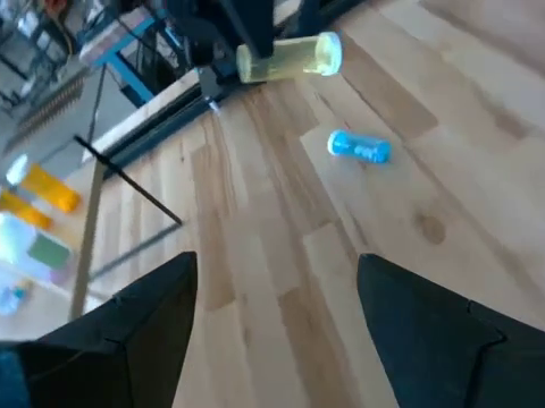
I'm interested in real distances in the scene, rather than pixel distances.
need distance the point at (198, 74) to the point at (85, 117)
328.7 centimeters

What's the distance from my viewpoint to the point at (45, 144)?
363.8 centimeters

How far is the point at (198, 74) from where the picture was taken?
68.8 centimeters

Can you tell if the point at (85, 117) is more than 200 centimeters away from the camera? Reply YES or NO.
YES

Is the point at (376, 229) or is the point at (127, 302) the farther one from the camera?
the point at (376, 229)

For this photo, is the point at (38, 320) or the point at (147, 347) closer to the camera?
the point at (147, 347)

